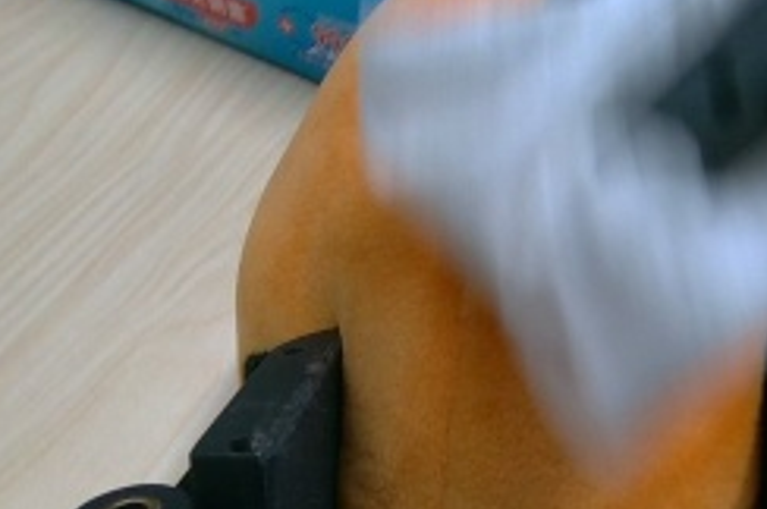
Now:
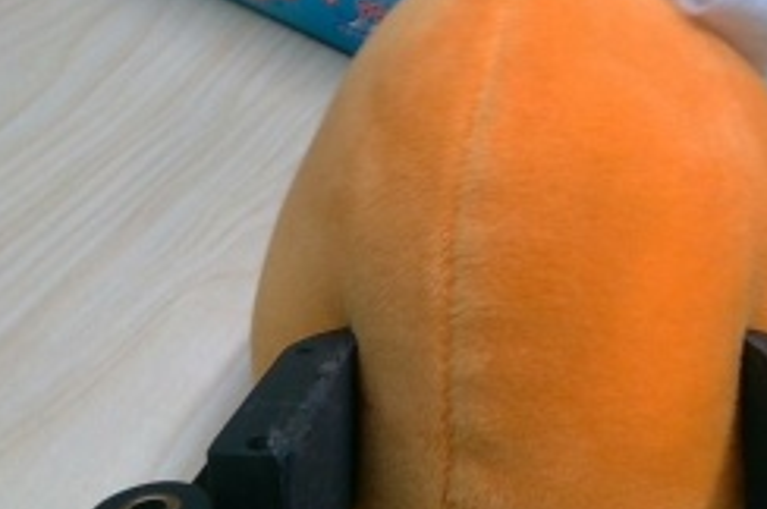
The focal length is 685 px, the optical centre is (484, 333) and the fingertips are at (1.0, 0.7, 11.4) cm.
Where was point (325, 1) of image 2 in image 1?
[281, 29]
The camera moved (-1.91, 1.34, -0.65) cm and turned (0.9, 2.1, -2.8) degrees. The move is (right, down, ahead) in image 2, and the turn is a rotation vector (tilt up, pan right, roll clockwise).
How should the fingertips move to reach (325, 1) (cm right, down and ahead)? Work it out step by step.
Match in image 1: (281, 29)
Lens distortion: small
Corrected for the turn = (281, 29) rotated by (-0.9, -2.1, 2.8) degrees = (270, 28)
Disparity in x = 270 − 325 = -55 px
Pixels from centre = 270 − 484 = -214 px
Depth = (focal length × move right − pixels from centre × move ahead) / disparity = (685 × (-1.91) − (-214) × (-0.65)) / (-55) = (-1308.35 − 139.1) / (-55) = -1447.45 / (-55) = 26.3 cm
Right of the camera = (x − centre x) × depth / focal length = (325 − 484) × 26.3 / 685 = -6.1 cm
Down from the camera = (y − centre y) × depth / focal length = (1 − 333) × 26.3 / 685 = -12.7 cm
From the fingertips = (right, down, depth) − fingertips = (-6.1, -12.7, 26.3) − (1.0, 0.7, 11.4) = (-7.1, -13.4, 14.9) cm
Between the fingers? no
